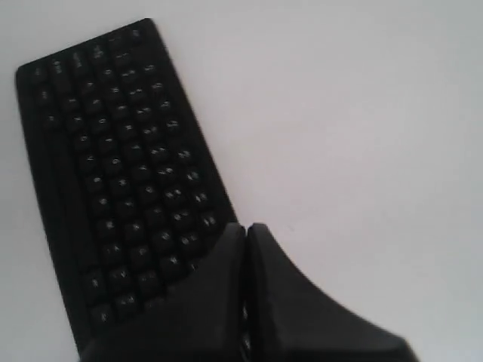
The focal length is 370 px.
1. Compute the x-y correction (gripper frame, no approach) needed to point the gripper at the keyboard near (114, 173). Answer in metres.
0.101 m left; 0.036 m down
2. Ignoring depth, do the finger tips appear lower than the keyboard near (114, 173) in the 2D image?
yes
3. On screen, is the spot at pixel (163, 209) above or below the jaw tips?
above
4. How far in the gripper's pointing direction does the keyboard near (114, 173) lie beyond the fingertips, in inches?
7.0 in
